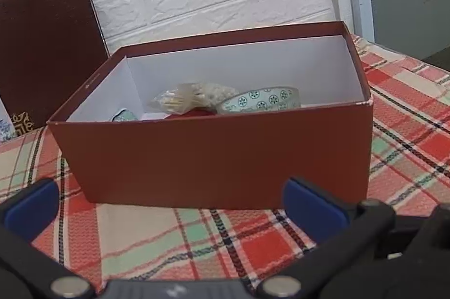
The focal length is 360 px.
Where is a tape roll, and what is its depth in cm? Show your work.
Location: (262, 100)
Endpoints: (222, 102), (299, 97)
Span in the image = sqrt((299 - 222)**2 + (102 - 97)**2) = 77 px
Physical span ~ 7.9 cm
Distance from the camera = focal length * physical span / span in the image = 360 * 7.9 / 77 = 36.9 cm
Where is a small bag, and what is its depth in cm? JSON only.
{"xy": [190, 97], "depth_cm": 37.2}
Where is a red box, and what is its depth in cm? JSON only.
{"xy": [214, 151], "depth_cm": 26.0}
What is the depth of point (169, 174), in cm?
28.7
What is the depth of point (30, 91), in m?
0.55
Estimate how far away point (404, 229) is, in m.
0.07
